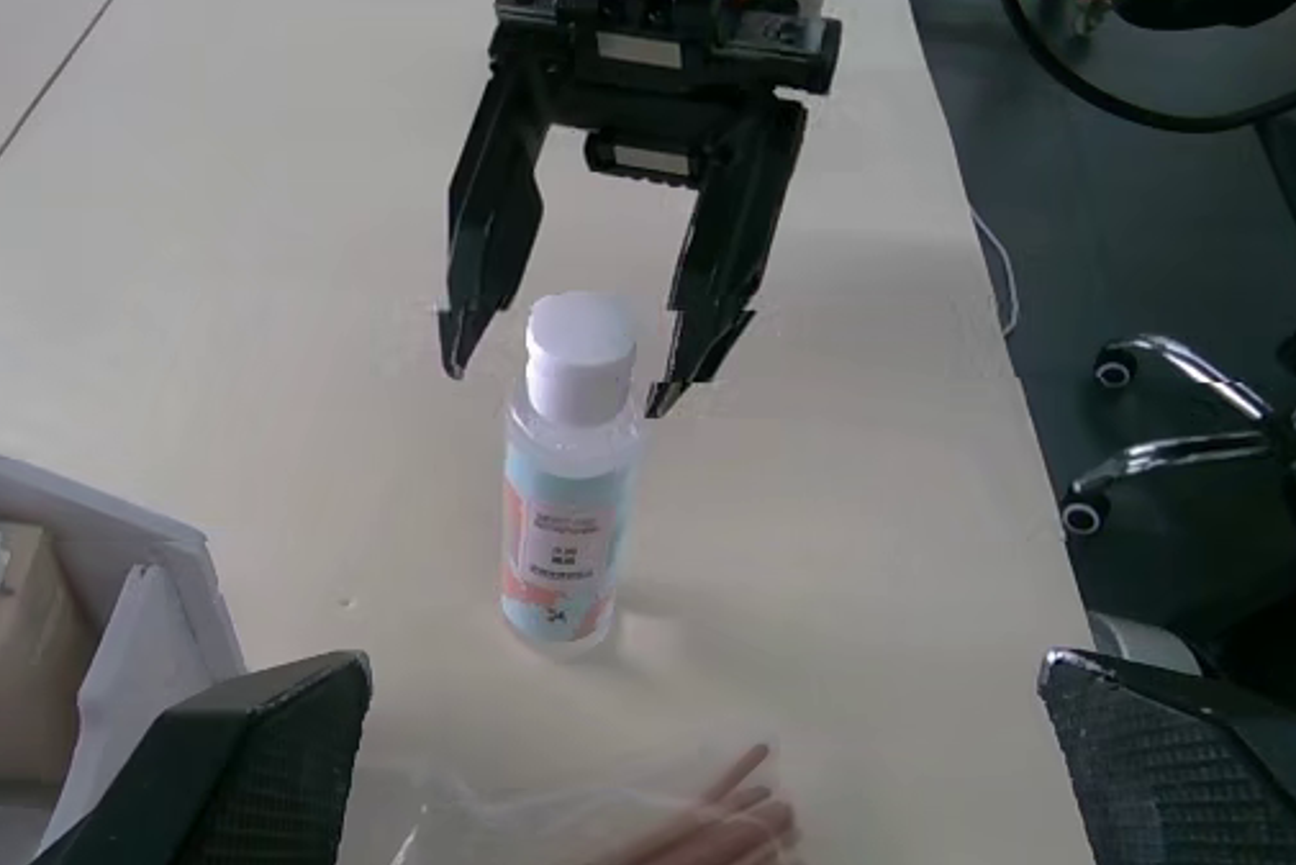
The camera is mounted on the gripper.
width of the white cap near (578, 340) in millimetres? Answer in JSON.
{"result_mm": 21}
